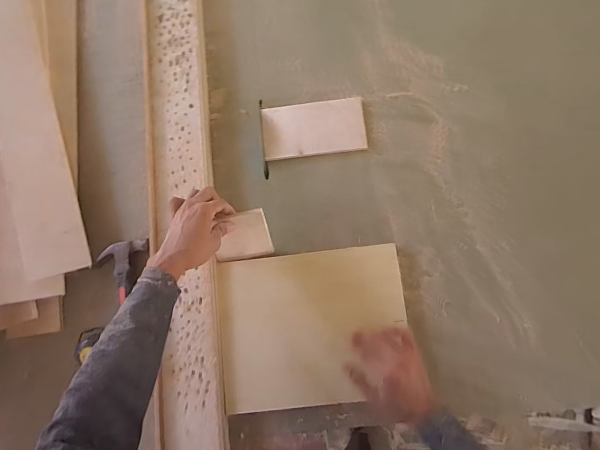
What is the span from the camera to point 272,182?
0.663m

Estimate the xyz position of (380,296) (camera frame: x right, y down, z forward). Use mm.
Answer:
(133, 118, 599)

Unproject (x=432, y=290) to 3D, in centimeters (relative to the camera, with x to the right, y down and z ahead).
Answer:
(22.8, 11.2, 62.3)

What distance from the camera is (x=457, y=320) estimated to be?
2.001 feet

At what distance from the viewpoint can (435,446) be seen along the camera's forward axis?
1.580 ft

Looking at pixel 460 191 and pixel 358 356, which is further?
pixel 460 191

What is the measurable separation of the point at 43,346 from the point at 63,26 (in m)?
0.612

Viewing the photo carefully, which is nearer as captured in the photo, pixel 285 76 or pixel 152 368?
pixel 152 368

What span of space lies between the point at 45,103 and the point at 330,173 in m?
0.546

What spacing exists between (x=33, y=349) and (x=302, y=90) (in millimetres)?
672

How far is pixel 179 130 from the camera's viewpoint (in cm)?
66.9

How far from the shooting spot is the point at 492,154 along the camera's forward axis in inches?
25.52

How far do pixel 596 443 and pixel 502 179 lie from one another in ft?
3.733

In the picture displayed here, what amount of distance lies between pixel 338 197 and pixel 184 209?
0.271 metres

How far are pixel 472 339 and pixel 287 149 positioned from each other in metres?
0.457

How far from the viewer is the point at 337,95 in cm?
68.4

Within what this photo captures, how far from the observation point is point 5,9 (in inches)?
26.70

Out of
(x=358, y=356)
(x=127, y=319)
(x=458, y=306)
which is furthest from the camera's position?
(x=458, y=306)

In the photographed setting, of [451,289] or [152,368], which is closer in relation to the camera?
[152,368]

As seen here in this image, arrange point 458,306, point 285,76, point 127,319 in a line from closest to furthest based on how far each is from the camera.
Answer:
1. point 127,319
2. point 458,306
3. point 285,76

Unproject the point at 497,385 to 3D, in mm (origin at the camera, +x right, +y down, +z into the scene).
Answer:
(325, 263, 596)

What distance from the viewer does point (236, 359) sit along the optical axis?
1.979 ft

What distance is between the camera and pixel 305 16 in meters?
0.705
